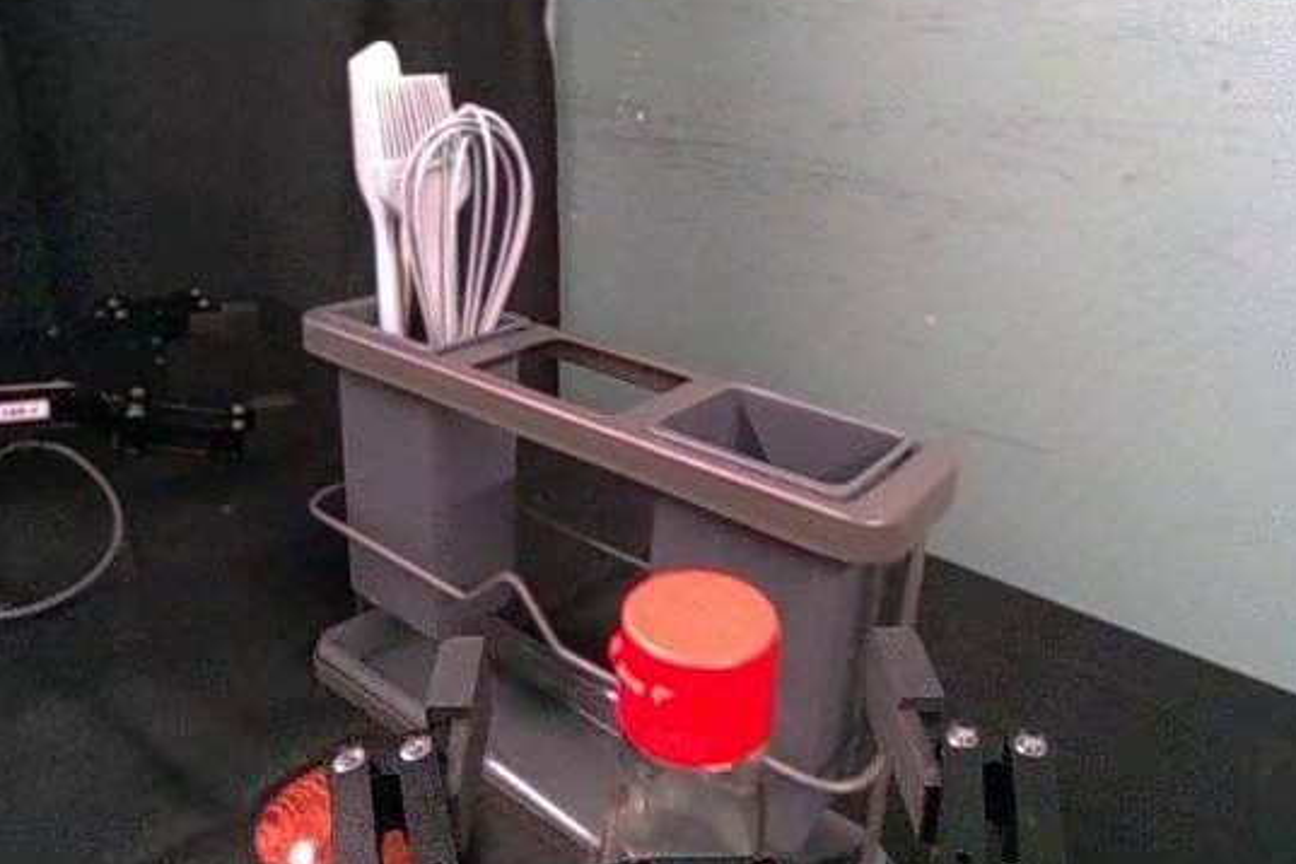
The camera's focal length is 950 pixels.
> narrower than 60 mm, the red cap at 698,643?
yes
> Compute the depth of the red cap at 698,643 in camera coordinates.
163 mm
